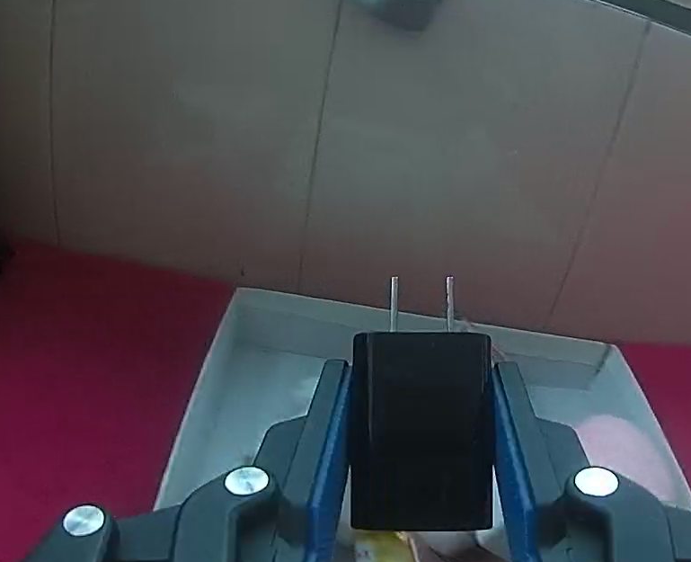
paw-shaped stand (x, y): no paw-shaped stand in view
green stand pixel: not found
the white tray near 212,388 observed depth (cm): 28
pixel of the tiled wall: 428,145
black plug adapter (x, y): 422,427
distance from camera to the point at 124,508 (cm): 23
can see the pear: no
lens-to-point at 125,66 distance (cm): 32
